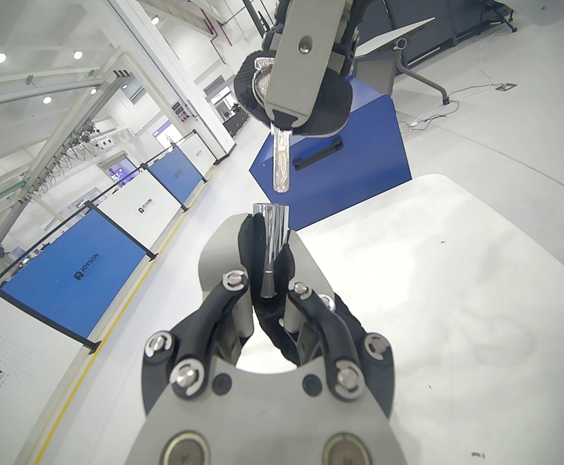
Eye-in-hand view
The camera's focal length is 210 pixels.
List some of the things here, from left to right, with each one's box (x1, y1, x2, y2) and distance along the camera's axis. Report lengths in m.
blue partition panel: [3, 211, 145, 338]; 2.309 m
white partition panel: [99, 171, 180, 248]; 3.558 m
blue partition panel: [149, 147, 202, 203]; 4.579 m
white partition panel: [178, 134, 216, 175]; 5.490 m
blue box: [249, 78, 411, 230]; 0.559 m
white folding table: [354, 18, 450, 105]; 1.717 m

